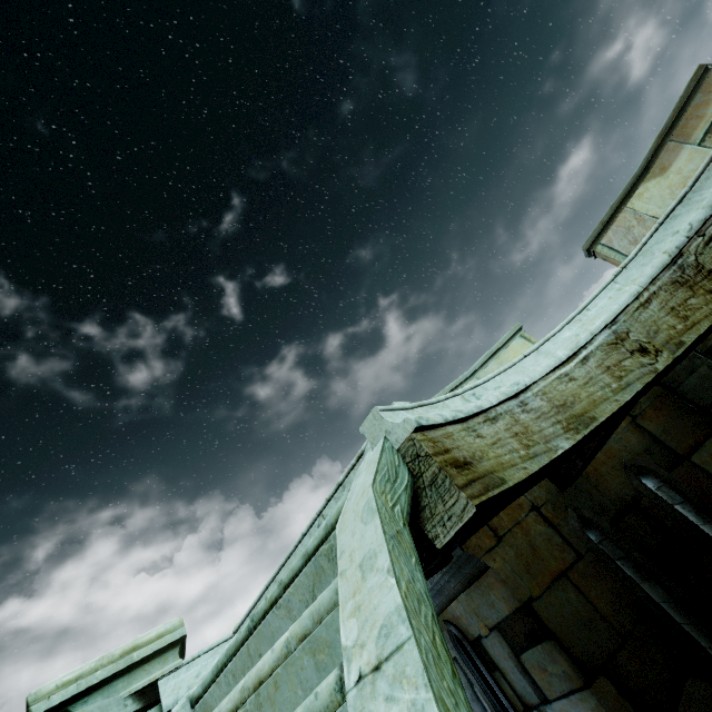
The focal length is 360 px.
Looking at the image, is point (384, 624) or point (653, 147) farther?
point (653, 147)

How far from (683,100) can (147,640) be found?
7565 mm

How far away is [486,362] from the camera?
218 inches

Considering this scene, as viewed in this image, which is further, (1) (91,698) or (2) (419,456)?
(1) (91,698)

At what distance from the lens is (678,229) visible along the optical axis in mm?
2359

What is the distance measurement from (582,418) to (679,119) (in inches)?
183

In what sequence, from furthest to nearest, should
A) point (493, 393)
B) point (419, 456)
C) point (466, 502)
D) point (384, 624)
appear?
point (493, 393) → point (419, 456) → point (466, 502) → point (384, 624)

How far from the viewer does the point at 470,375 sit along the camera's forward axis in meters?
5.53

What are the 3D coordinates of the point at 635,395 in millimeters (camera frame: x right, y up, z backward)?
(1696, -239, -2158)

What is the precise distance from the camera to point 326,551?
1808mm

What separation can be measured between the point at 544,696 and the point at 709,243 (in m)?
4.48

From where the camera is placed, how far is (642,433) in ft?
14.2

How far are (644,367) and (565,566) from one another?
290 centimetres

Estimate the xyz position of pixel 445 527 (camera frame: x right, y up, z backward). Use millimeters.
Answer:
(381, -732, -1516)

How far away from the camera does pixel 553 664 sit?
357 centimetres

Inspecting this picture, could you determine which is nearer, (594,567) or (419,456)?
(419,456)

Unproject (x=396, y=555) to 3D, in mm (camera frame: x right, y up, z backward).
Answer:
(134, -661, -1179)

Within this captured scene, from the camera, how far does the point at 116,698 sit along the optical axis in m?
2.39

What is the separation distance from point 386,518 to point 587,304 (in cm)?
226

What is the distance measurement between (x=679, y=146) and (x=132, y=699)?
757 centimetres

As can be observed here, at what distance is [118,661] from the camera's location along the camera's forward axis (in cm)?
250

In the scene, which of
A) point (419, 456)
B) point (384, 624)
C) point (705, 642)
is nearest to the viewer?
point (384, 624)

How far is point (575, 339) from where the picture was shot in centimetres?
242
